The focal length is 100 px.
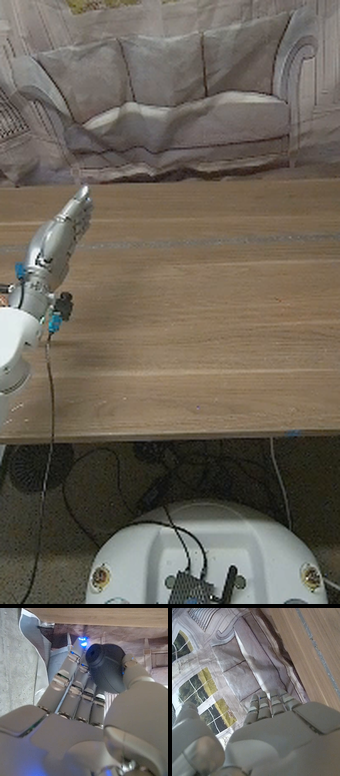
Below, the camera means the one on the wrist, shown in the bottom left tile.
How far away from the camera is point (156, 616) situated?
0.335m

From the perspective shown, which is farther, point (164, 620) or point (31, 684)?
point (31, 684)

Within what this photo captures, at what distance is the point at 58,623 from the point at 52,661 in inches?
6.75

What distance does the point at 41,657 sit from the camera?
48.3 centimetres

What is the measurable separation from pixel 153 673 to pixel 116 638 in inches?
8.30

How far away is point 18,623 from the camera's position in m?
0.444

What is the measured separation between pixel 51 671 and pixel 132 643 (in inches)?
15.72

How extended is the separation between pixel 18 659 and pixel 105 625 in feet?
1.328

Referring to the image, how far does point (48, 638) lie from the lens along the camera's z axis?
56.5 centimetres

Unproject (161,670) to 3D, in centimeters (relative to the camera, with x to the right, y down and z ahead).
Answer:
(31.1, -7.8, 40.6)

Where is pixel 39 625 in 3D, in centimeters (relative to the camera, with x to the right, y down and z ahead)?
(-22.3, -30.9, 55.1)

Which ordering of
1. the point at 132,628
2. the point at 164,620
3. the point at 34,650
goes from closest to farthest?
1. the point at 164,620
2. the point at 132,628
3. the point at 34,650

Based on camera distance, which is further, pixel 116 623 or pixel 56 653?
pixel 56 653

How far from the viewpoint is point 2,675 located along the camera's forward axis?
0.412 m

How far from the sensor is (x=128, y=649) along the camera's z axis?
0.443m

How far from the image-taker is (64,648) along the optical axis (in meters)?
0.523

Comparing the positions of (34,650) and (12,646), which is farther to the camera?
(34,650)

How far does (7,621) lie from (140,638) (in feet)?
1.701

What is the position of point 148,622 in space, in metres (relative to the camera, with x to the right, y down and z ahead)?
(0.242, -0.240, 0.388)

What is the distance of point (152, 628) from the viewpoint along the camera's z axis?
0.421 meters

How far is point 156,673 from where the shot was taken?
411 millimetres

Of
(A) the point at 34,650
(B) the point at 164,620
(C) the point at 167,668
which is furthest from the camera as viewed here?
(A) the point at 34,650

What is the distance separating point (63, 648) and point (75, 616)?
0.462 ft
